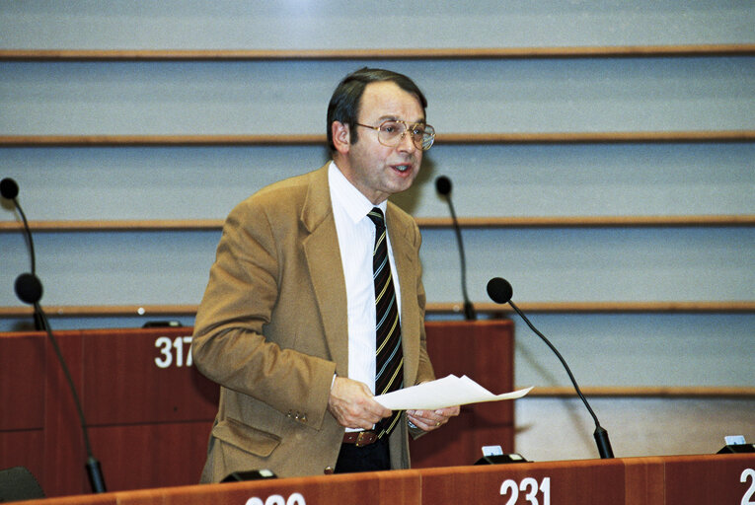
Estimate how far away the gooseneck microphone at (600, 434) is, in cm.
663.4
